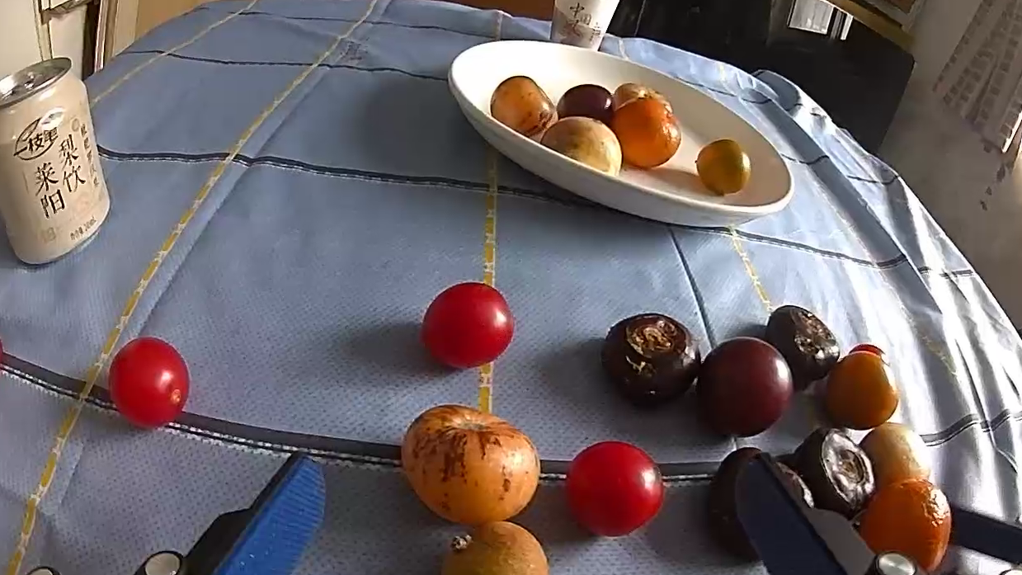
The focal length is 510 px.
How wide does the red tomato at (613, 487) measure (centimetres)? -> approx. 3.0 centimetres
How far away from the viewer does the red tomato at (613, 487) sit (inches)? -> approx. 5.6 inches
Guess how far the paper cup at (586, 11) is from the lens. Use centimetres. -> approx. 45.2 centimetres
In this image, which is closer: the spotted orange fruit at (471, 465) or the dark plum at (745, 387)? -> the spotted orange fruit
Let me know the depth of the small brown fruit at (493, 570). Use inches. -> approx. 4.7 inches
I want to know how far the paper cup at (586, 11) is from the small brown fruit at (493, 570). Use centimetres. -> approx. 51.1 centimetres
